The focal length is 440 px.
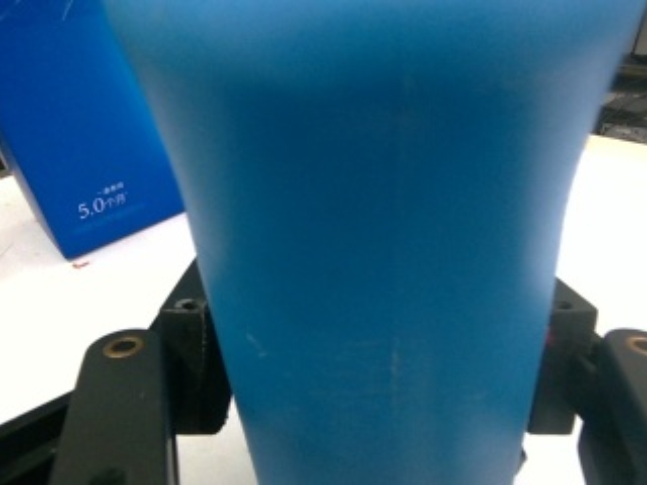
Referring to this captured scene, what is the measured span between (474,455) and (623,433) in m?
0.021

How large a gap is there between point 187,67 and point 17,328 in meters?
0.260

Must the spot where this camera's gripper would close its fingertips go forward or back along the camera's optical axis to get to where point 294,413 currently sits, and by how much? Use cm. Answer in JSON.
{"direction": "back", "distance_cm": 4.7}

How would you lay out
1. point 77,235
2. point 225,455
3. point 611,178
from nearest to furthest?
point 225,455 → point 77,235 → point 611,178

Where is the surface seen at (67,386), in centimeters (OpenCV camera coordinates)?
(-11.9, 6.7, 20.1)

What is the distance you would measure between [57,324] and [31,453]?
206 mm

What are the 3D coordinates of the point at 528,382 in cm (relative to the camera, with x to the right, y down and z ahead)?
(3.2, 2.2, 6.9)

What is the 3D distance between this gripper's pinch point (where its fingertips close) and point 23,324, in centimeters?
22.2

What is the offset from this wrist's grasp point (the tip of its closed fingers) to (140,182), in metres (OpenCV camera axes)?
(-0.134, -0.048, 0.190)

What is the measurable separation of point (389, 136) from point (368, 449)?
0.048 m

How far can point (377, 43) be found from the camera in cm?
3.7

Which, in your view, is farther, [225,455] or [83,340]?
[83,340]

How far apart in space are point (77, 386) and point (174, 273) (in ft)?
0.710

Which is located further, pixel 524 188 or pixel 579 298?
pixel 579 298

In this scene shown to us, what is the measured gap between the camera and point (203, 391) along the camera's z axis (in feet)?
0.250

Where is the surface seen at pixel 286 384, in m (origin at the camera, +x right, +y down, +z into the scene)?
(-0.005, 0.021, 0.063)

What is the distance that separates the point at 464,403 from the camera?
63 mm

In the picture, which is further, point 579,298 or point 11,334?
point 11,334

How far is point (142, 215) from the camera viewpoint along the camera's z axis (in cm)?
31.2

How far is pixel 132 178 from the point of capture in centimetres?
29.8

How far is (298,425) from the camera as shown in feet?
0.219

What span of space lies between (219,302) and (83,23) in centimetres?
25.4

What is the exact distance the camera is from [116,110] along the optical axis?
0.274 meters

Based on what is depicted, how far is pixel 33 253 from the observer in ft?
1.001

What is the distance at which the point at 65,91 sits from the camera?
25.3 cm

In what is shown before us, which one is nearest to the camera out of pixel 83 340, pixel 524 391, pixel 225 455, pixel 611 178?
pixel 524 391

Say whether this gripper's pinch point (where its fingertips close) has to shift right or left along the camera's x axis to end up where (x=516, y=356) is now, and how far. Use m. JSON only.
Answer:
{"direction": "right", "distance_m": 0.021}
